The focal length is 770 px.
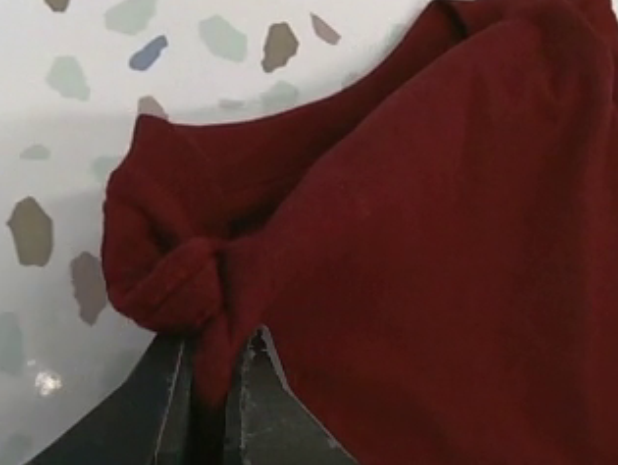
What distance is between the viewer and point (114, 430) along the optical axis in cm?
8.8

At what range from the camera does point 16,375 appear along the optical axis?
208 millimetres

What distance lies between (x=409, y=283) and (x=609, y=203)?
0.301 feet

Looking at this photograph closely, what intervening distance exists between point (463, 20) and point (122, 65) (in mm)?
125

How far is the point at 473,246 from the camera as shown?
0.251m

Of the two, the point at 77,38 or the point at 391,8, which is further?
the point at 391,8

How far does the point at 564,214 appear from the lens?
26.5 cm

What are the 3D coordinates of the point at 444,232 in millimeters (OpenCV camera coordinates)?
(42, 0, 245)

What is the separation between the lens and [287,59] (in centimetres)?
26.3

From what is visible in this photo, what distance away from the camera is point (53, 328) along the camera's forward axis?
0.704 feet

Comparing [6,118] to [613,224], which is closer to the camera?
[6,118]

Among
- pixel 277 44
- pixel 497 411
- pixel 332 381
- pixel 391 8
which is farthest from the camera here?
pixel 391 8

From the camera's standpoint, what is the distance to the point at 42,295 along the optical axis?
215mm

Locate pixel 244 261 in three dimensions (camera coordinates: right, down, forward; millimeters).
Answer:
(-13, 6, 156)

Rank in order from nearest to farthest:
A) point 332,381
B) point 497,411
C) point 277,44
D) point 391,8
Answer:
point 332,381 → point 497,411 → point 277,44 → point 391,8

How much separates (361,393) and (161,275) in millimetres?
99

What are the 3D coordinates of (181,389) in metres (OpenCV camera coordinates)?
(-0.017, 0.021, 0.103)

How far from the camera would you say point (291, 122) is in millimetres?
238

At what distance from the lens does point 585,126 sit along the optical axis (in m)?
0.273

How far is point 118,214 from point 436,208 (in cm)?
12.1

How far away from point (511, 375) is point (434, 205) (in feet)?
0.193

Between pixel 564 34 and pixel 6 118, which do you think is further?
pixel 564 34

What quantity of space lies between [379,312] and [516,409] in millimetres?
57
